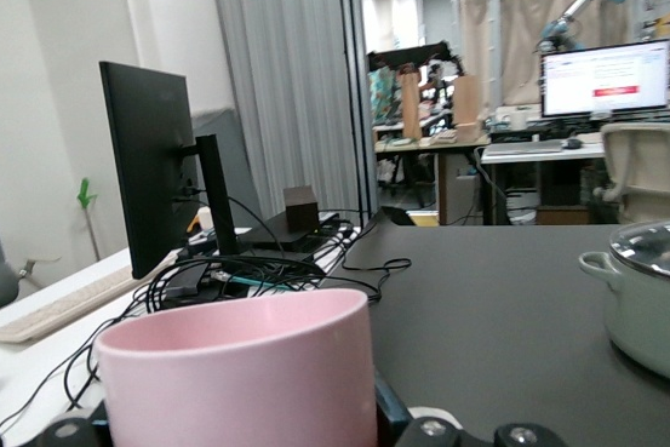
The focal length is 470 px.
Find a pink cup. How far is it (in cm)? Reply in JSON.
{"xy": [236, 396], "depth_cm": 9.4}
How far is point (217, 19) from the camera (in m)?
2.551
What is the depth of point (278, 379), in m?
0.096
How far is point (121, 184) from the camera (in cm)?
67.1
